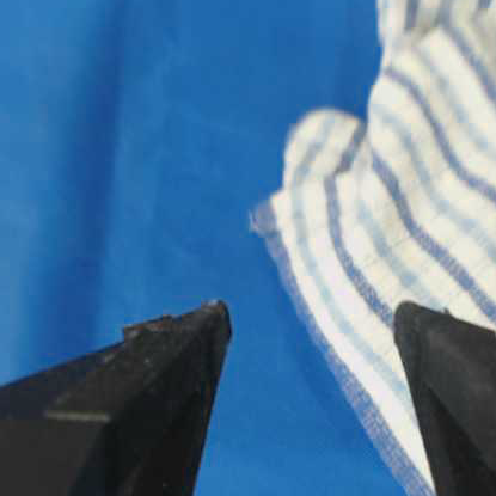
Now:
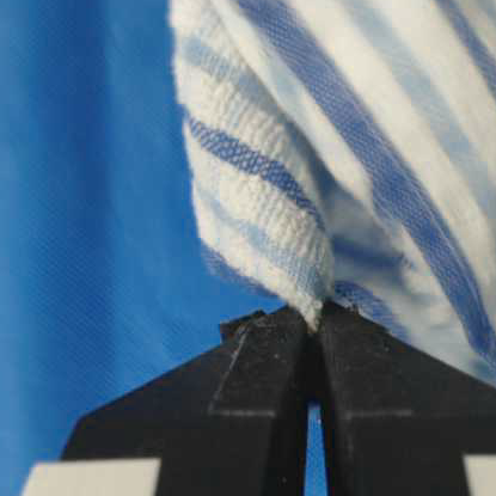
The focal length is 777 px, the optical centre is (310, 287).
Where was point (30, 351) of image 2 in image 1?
[34, 357]
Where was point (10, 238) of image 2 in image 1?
[29, 272]
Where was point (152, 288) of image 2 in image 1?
[133, 310]
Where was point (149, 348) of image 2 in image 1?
hidden
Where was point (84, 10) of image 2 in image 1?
[101, 121]
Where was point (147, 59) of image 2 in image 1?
[142, 153]
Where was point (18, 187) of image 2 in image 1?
[40, 236]
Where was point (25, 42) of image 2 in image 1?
[58, 141]
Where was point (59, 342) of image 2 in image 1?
[57, 349]
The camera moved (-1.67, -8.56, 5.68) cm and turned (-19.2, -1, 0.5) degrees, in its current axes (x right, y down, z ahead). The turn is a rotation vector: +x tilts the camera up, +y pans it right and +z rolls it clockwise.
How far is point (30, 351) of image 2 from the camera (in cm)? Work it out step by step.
Same point in image 1: (34, 357)
Lens distortion: small
With the camera's turn undone = (34, 357) rotated by (19.2, 1, -0.5) degrees = (42, 95)
Parallax in y = 95 - 351 = -256 px
Pixels from centre = 95 - 287 = -192 px
Depth = (focal length * move down - pixels from centre * move ahead) / parallax = (777 * (-8.56) - (-192) * 5.68) / (-256) = (-6651.12 - (-1090.56)) / (-256) = -5560.56 / (-256) = 21.7 cm
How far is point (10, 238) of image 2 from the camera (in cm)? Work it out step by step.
Same point in image 1: (29, 272)
Lens distortion: small
With the camera's turn undone = (29, 272) rotated by (19.2, 1, -0.5) degrees = (25, 3)
Parallax in y = 3 - 238 = -235 px
Pixels from centre = 3 - 287 = -284 px
Depth = (focal length * move down - pixels from centre * move ahead) / parallax = (777 * (-8.56) - (-284) * 5.68) / (-235) = (-6651.12 - (-1613.12)) / (-235) = -5038 / (-235) = 21.4 cm
